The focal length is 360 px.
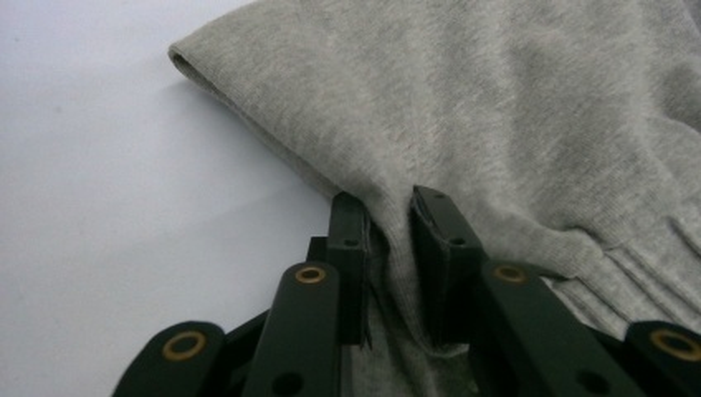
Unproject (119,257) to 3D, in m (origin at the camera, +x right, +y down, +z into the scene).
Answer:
(-0.065, 0.017, 0.101)

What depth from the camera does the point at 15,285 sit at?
3.71 inches

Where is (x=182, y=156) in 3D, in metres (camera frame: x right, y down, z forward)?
(-0.054, -0.014, 0.114)

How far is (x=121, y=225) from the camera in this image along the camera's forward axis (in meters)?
0.104

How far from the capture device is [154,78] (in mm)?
122

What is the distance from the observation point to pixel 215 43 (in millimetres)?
90

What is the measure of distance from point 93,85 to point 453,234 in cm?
12.3

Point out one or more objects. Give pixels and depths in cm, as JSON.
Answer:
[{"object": "grey fabric", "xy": [496, 124], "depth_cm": 9.8}]

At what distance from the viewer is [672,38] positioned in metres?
0.116

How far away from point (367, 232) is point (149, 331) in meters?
0.067

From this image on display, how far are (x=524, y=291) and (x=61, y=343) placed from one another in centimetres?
11.1

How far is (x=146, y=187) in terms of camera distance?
0.109 m

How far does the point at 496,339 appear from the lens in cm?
6.2

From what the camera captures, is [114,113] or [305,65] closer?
[305,65]

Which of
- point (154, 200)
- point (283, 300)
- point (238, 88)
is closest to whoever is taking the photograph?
point (283, 300)

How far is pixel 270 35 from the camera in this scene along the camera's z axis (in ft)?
0.305

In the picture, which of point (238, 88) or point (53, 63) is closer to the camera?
point (238, 88)

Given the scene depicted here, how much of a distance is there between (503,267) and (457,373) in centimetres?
2.7
